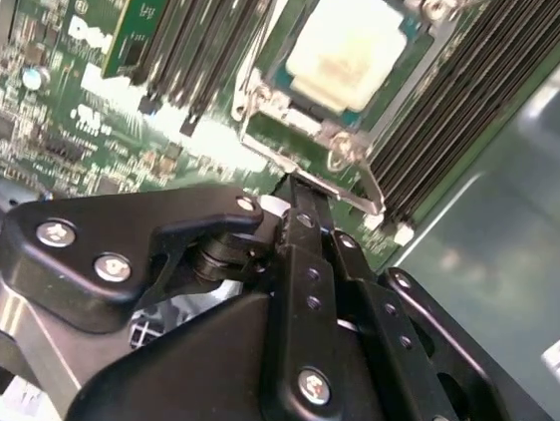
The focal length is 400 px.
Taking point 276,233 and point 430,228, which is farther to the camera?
point 430,228

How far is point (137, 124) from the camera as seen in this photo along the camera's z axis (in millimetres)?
197

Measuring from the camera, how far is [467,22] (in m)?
0.176

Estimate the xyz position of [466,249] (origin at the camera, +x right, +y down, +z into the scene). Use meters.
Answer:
(0.089, 0.019, 0.190)

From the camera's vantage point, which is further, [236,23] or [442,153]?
[442,153]

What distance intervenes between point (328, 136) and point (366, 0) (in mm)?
61

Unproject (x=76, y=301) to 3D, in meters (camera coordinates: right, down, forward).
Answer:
(-0.033, 0.015, 0.064)

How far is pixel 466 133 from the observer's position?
0.658 feet

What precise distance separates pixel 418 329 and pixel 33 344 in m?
0.089

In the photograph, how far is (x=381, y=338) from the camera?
0.272 ft

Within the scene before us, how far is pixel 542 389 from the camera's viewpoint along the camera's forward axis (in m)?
0.130

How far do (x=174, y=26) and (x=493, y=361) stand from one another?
6.73 inches

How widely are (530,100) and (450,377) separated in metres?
0.157

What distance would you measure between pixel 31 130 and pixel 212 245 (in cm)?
14.8

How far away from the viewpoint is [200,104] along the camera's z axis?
0.626 feet

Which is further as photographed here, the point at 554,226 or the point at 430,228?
the point at 430,228

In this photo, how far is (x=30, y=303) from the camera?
66 millimetres

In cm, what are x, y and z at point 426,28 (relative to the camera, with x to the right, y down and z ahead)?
(6.5, -8.0, 17.6)

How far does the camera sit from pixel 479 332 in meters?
0.162

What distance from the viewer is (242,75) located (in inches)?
7.25

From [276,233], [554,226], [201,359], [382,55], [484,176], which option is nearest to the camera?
[201,359]

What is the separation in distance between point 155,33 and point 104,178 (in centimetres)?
8.2

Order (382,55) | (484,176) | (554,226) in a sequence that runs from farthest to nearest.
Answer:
(484,176) → (382,55) → (554,226)
